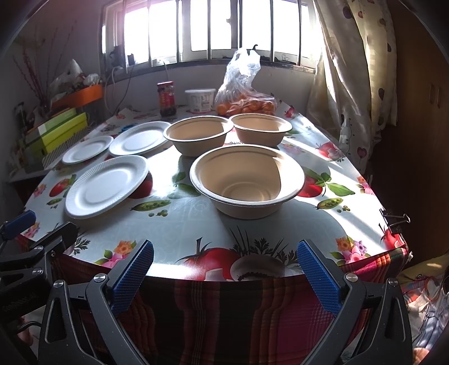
In this image, the depth of the sauce jar is roughly 528 mm.
The real width of the beige bowl at (247, 181) is roughly 118 mm.
